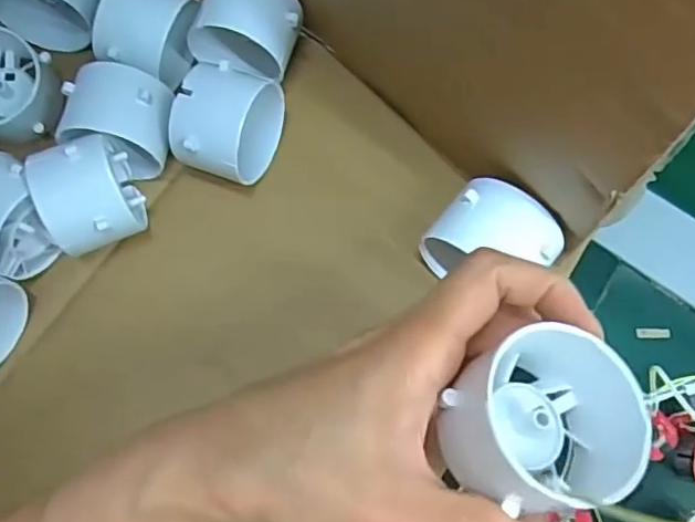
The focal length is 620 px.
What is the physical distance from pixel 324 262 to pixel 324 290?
0.53 inches

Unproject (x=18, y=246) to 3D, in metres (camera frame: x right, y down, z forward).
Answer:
(-0.148, -0.007, 0.274)

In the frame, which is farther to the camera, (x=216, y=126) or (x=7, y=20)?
(x=7, y=20)

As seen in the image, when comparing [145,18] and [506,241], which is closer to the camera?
[506,241]

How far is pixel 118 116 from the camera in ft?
0.89

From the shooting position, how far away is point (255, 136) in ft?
0.92

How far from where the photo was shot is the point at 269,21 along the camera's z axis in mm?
289

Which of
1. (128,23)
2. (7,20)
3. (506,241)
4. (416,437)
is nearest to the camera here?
(416,437)

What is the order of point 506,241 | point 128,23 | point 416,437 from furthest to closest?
1. point 128,23
2. point 506,241
3. point 416,437

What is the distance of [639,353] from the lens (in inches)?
11.40

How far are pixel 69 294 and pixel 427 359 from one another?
19.8 cm

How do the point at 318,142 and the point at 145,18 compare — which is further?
the point at 318,142

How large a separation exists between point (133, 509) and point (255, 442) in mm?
44

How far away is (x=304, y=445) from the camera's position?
0.17 metres

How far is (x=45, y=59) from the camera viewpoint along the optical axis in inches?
12.23

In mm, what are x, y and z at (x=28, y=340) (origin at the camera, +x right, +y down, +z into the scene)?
(-151, 37, 288)

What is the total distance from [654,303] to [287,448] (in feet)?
0.67

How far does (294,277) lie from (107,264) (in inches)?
3.61

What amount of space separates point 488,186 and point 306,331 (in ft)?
0.33

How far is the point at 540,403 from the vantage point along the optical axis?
200 mm

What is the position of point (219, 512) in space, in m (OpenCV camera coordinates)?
(-0.036, 0.071, 0.174)

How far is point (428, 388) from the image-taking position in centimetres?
17.6

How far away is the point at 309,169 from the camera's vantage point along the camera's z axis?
30.7 cm
